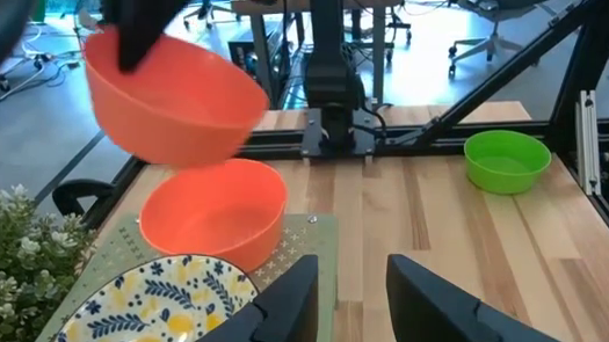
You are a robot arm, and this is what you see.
Suppose a camera move to centre the green bowl at column 507, row 157 is too large. Which side of centre will the green bowl at column 507, row 157 end up on, right or left? Left.
To slide the green bowl at column 507, row 157 toward the centre of the photo, which side of it should I push, left or right? Right.
Suppose the image is cut down the middle and the two halves trade places. Would the orange bowl at column 210, row 106 then sit in the left-hand half? No.
